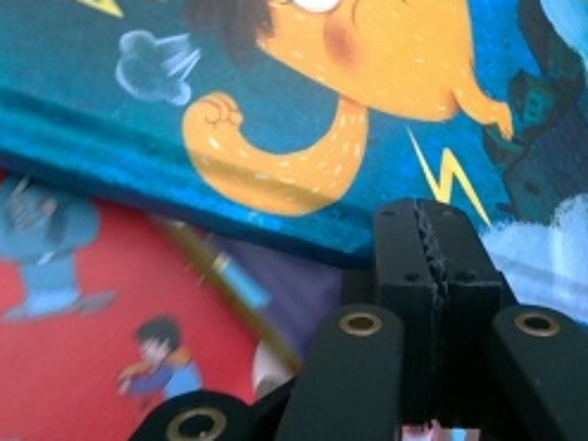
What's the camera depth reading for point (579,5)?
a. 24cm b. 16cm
b. 16cm
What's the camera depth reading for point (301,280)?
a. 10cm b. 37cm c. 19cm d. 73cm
a. 10cm
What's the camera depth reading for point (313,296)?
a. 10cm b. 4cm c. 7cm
a. 10cm
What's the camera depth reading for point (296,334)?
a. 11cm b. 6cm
a. 11cm
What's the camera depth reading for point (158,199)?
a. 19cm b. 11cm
b. 11cm
